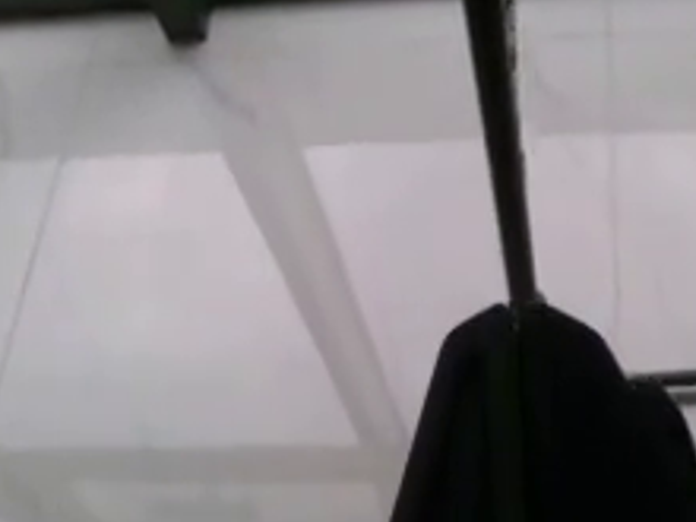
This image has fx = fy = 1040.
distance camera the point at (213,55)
About 62.7 inches.
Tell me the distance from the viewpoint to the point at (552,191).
About 52.9 inches.
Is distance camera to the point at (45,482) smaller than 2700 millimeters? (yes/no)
Yes.
